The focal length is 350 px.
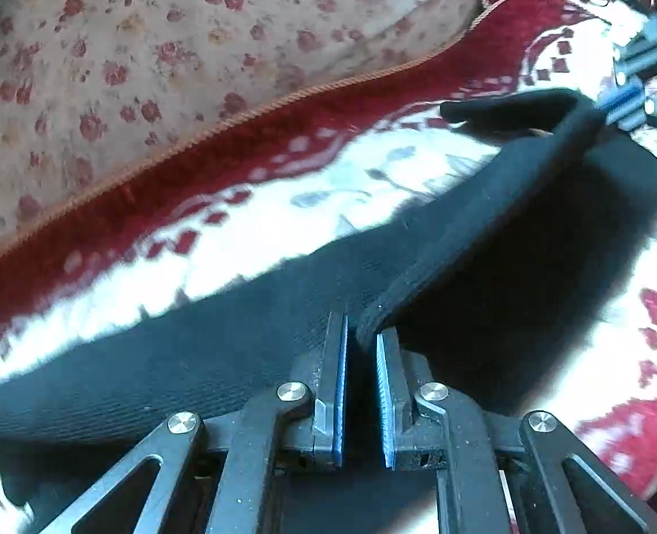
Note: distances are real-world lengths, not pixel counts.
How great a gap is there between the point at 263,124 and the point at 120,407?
0.315 m

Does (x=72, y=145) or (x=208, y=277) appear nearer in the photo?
(x=208, y=277)

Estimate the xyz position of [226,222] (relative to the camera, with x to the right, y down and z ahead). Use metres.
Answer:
(-0.084, -0.035, 0.279)

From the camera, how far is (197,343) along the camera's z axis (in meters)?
0.158

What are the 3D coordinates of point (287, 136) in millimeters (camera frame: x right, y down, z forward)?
(-45, -137, 354)

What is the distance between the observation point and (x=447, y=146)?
30.1cm

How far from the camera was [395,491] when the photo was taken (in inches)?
5.77

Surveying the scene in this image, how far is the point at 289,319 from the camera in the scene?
0.160 metres

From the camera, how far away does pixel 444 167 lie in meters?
0.271

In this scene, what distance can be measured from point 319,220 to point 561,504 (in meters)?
0.238

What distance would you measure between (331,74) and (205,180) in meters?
0.198

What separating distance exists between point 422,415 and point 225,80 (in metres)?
0.369

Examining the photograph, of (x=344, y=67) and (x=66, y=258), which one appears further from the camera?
(x=344, y=67)

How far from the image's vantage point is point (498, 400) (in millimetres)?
166

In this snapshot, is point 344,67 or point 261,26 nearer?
point 261,26

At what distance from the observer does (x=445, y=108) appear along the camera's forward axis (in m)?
0.325

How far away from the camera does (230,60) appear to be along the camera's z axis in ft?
1.058

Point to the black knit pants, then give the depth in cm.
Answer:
[203, 360], 14.9 cm
